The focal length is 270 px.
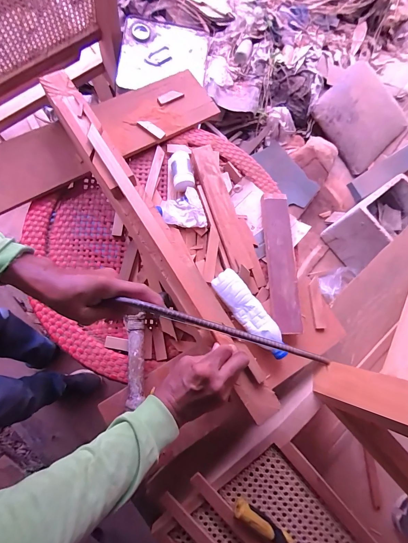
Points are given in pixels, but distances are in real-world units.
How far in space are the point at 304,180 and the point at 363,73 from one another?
63.9 cm

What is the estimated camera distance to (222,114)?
1.373m

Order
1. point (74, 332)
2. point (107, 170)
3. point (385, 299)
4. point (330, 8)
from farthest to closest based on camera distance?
1. point (330, 8)
2. point (385, 299)
3. point (74, 332)
4. point (107, 170)

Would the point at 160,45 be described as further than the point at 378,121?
No

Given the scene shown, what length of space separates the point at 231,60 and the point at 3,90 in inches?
41.95

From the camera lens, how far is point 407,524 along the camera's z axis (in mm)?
591

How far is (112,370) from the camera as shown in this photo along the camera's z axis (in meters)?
0.520

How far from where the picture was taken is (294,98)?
142.3 centimetres

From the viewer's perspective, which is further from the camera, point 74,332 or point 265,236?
point 265,236

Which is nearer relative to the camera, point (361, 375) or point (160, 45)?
point (361, 375)

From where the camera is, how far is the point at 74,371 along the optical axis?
115.5 centimetres

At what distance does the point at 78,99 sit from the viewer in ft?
1.666

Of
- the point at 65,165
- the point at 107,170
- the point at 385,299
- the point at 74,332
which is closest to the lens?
the point at 107,170

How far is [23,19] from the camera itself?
59.9 cm

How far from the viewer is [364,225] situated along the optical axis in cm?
121.6

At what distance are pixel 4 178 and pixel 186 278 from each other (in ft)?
1.475

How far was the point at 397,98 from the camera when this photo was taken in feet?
5.294

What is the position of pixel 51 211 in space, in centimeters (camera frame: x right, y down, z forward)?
(-33.6, -13.0, 58.2)

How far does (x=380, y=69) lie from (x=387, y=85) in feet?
0.329

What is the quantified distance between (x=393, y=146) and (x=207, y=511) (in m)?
1.880

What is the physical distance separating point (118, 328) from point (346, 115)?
155.2cm

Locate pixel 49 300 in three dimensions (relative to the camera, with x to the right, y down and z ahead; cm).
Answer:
(-20.5, 3.9, 34.6)

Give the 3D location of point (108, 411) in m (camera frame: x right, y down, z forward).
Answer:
(-0.175, 0.254, 0.478)
